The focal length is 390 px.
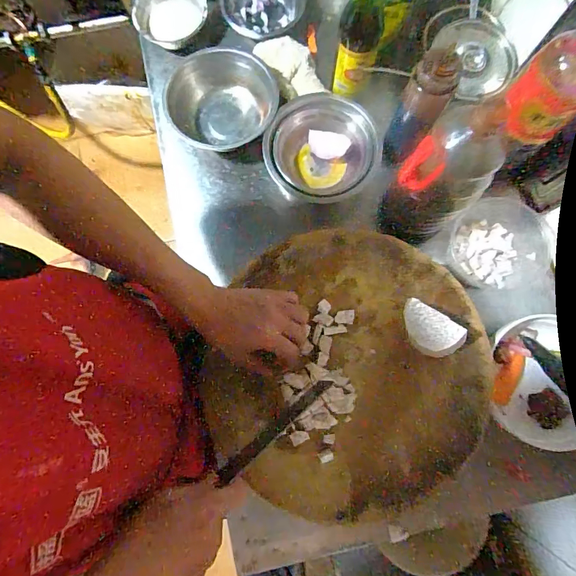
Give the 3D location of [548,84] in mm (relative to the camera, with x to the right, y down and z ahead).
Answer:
(306, -239, 454)

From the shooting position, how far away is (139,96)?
143.9 cm

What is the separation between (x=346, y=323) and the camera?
1.755 feet

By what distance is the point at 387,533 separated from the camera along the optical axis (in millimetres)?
578

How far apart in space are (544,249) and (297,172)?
42.8 centimetres

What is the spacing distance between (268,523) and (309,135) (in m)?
0.631

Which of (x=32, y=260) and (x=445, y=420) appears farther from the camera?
(x=445, y=420)

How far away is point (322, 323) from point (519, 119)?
360 mm

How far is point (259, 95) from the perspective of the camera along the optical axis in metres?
0.685

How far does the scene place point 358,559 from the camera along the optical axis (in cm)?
131.7

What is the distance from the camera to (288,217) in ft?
2.194

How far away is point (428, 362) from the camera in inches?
21.00

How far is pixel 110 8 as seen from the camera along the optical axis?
1.078 m

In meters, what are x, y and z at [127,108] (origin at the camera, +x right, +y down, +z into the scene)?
(-0.620, -0.694, 1.496)

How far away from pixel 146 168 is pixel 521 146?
1491 mm

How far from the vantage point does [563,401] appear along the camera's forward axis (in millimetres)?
578

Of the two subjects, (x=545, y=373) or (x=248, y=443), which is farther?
(x=545, y=373)

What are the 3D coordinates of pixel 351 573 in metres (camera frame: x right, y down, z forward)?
(0.209, 0.946, 1.282)

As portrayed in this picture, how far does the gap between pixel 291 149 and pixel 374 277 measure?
0.294 m

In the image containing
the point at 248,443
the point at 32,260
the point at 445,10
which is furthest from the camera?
the point at 445,10

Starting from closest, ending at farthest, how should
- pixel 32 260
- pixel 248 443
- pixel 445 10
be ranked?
pixel 32 260 < pixel 248 443 < pixel 445 10

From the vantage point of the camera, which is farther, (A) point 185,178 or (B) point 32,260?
(A) point 185,178

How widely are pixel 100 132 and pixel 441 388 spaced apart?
1.699m
